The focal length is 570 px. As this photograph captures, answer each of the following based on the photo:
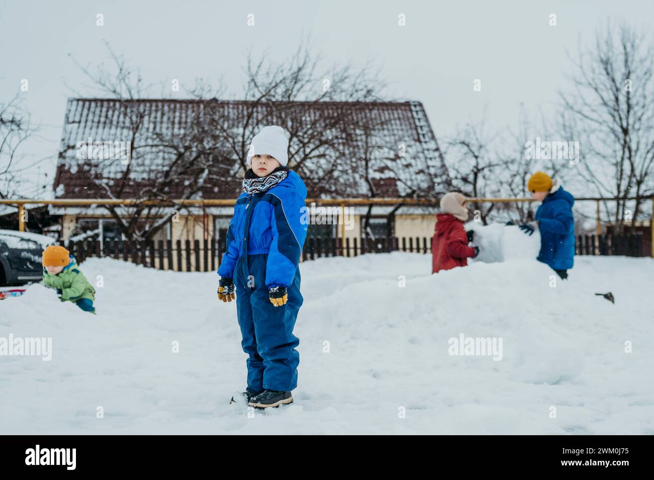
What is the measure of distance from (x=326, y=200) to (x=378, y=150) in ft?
7.41

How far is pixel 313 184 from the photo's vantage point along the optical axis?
1324 cm

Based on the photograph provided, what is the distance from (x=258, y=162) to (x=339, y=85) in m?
10.4

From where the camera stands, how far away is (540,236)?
6.39 metres

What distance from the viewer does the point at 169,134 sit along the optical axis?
13.6 m

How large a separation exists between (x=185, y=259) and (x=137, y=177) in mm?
2630

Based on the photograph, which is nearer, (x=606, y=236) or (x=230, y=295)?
(x=230, y=295)

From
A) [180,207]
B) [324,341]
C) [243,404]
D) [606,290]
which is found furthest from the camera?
[180,207]

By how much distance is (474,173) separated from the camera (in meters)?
14.4

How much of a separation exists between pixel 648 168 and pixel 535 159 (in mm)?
2871

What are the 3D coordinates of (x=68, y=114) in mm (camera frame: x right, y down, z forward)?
(-8993, -4369, 19688)

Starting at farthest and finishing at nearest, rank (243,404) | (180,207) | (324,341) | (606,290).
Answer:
(180,207) → (606,290) → (324,341) → (243,404)

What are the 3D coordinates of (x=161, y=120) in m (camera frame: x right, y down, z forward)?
(-4.32, -3.13, 14.74)

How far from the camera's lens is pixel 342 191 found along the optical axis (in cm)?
1355

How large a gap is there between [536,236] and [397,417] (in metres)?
4.11

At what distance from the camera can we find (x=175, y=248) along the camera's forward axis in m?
12.3

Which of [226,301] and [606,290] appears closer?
[226,301]

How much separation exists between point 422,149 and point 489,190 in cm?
553

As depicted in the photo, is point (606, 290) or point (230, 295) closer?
point (230, 295)

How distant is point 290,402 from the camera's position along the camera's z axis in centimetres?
323

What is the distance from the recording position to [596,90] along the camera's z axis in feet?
43.0

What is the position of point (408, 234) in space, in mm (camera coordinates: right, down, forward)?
(2713, -175, 18766)

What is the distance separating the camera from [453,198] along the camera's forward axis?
6.56 metres
